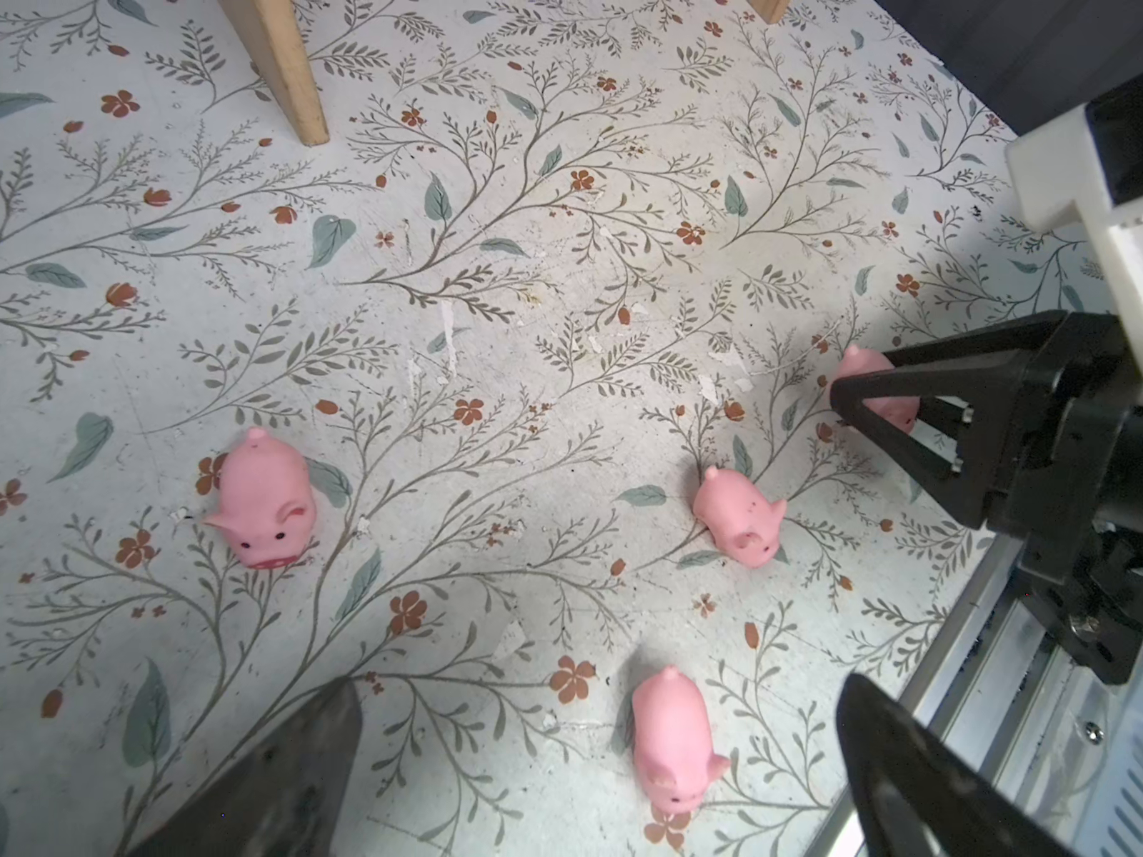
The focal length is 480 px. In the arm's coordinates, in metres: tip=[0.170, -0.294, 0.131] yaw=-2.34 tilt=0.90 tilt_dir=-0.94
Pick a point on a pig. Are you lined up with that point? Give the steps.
Pig: at (266, 515)
Where the gripper would land if lowered vertically: (532, 680)
Offset right in the picture ≈ -0.103 m
Offset up in the picture ≈ 0.053 m
Picture right, in the arm's axes = (cos(yaw), sin(yaw)) = (cos(-2.34), sin(-2.34)) = (-0.696, -0.718)
Picture up, in the arm's axes = (-sin(yaw), cos(yaw)) = (0.718, -0.696)
Move = offset right * picture right + offset up * picture up = -0.103 * (-0.696, -0.718) + 0.053 * (0.718, -0.696) = (0.110, 0.037) m
Target = tip + move = (0.170, -0.294) + (0.110, 0.037) = (0.280, -0.257) m
Distance to move = sqrt(0.110^2 + 0.037^2) = 0.116 m
Lined up (within 0.02 m)? 0.116 >= 0.02, so no
